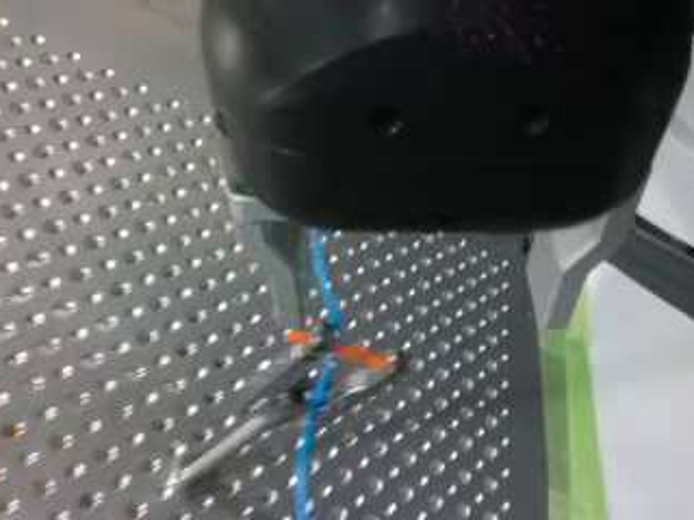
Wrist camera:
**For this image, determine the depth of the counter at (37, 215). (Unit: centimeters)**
I'd say 33.7cm.

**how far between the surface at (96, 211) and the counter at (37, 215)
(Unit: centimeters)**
That's roughly 2.8cm.

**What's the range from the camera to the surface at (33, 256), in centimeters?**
I'd say 32.9cm.

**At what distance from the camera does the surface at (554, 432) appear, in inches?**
I'd say 17.3in.

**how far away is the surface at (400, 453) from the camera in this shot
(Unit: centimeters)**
I'd say 37.4cm.

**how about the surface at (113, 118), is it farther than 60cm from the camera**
no

